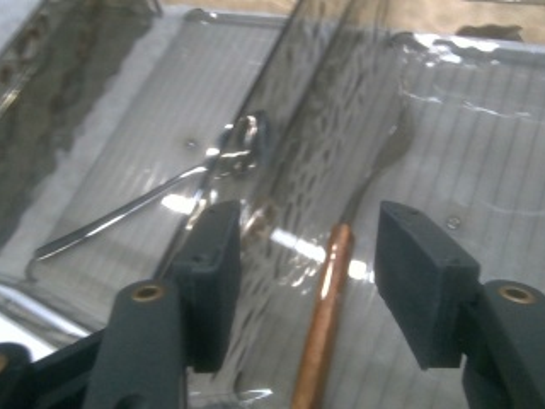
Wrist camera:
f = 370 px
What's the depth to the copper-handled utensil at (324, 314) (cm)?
18.1

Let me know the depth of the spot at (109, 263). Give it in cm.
24.0

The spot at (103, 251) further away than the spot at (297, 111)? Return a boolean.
True

